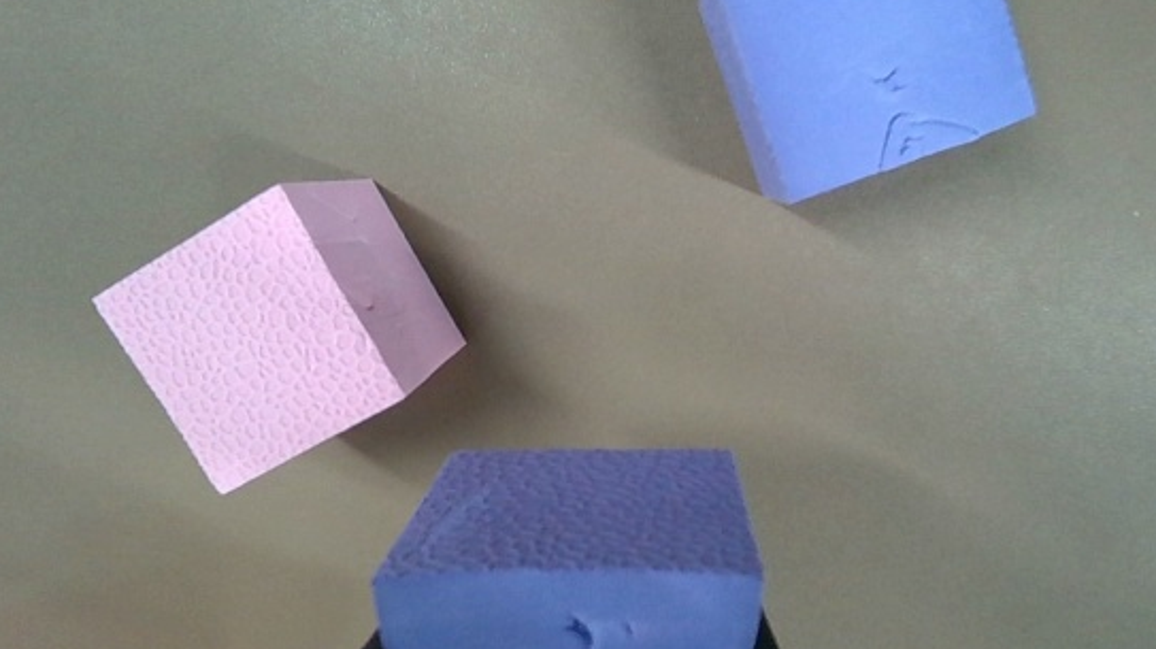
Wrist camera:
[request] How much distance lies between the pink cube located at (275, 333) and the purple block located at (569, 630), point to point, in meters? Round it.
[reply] 0.12 m.
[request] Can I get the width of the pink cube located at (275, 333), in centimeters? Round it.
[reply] 8 cm.
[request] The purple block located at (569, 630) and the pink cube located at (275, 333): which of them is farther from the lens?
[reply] The pink cube.
